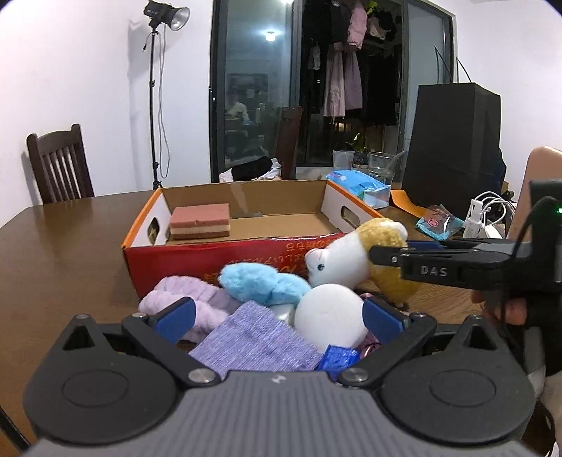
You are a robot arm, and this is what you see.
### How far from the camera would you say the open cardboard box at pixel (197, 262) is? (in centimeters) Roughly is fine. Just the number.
27

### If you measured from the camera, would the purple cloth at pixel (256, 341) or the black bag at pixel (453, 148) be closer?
purple cloth

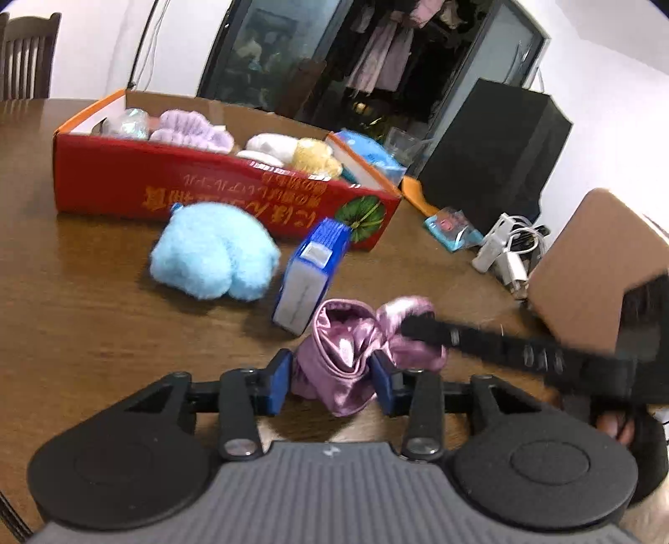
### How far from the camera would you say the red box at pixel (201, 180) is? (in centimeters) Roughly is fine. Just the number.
22

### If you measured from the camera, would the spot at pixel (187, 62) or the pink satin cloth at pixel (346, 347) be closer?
pink satin cloth at pixel (346, 347)

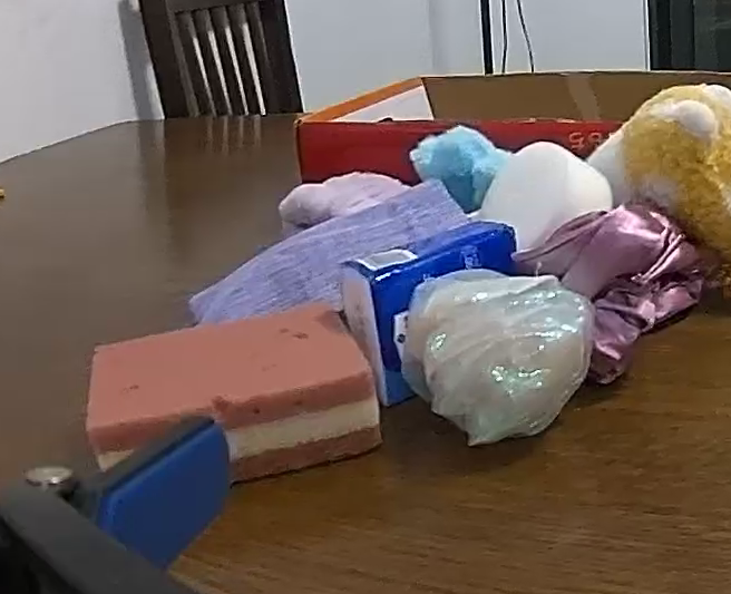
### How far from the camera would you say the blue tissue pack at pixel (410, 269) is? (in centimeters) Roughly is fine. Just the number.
31

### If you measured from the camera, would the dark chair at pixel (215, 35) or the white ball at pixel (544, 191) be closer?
white ball

